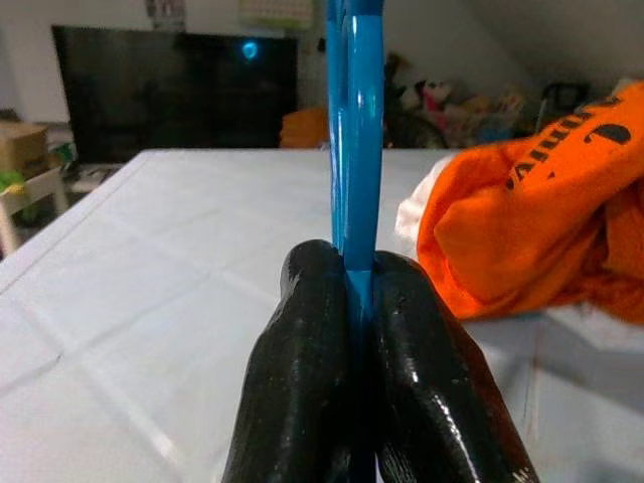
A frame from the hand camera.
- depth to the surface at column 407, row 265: 3.2 inches.
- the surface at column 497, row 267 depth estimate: 9.0 inches.
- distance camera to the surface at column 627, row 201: 8.3 inches.
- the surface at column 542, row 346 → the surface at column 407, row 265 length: 8.0 inches.
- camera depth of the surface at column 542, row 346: 9.5 inches.
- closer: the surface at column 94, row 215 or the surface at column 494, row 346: The surface at column 494, row 346.
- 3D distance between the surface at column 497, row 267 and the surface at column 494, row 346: 1.9 inches.
